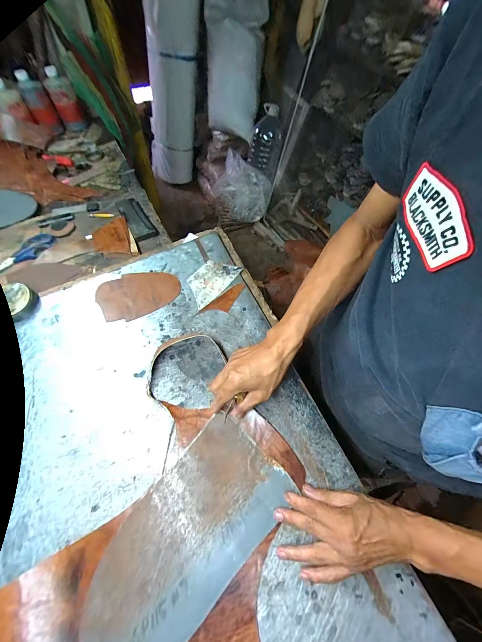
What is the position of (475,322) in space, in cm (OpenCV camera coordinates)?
(17.2, 0.1, 18.9)

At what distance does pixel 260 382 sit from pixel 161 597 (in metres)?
0.283

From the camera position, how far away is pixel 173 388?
0.435 meters

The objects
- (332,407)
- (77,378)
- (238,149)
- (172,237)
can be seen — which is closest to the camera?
(77,378)

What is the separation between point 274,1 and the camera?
1.338m

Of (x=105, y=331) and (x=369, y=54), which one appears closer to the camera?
(x=105, y=331)

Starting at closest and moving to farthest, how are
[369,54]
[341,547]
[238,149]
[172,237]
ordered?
[341,547], [369,54], [238,149], [172,237]

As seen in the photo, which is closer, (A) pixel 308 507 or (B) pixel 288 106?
(A) pixel 308 507

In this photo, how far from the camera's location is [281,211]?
179.3 centimetres

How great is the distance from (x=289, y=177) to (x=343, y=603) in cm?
185.5

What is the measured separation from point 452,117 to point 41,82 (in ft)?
3.478

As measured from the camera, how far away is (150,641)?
0.969 ft

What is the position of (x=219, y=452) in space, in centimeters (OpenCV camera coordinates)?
(-3.3, 19.9, 39.0)

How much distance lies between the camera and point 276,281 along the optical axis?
5.259ft

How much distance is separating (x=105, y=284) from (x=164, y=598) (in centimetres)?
49.5

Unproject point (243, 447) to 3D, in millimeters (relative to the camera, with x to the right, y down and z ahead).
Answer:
(3, 193, 393)

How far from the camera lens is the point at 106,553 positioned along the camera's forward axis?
0.332m

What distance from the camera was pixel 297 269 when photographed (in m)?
1.586

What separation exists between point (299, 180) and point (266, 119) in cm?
39.8

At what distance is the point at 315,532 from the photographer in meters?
0.321

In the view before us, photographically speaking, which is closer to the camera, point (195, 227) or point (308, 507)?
point (308, 507)

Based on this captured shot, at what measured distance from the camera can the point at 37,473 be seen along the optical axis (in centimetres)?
37.5

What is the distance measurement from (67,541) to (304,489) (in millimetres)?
322
